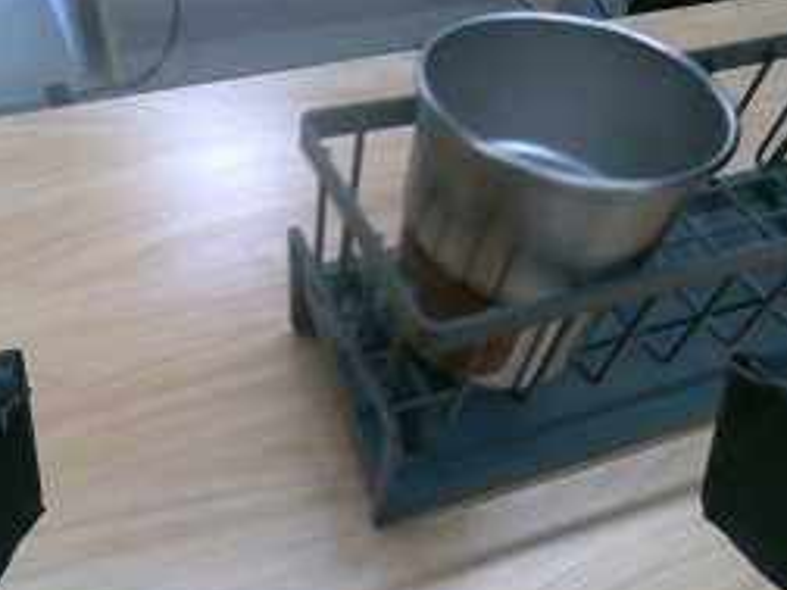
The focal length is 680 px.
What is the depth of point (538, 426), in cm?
24.0
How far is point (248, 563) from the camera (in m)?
0.225
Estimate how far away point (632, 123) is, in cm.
19.5
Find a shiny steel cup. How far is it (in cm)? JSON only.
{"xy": [579, 126], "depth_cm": 20.6}
